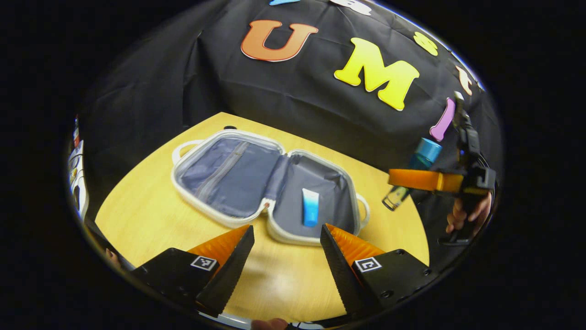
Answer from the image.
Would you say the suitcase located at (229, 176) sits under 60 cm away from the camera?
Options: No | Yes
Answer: Yes
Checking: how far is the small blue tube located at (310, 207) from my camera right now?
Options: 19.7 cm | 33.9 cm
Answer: 33.9 cm
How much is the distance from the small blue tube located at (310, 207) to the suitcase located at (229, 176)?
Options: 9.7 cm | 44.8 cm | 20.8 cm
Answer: 20.8 cm
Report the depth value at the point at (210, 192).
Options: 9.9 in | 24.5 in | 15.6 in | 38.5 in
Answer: 9.9 in
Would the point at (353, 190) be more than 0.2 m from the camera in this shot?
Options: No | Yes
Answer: Yes
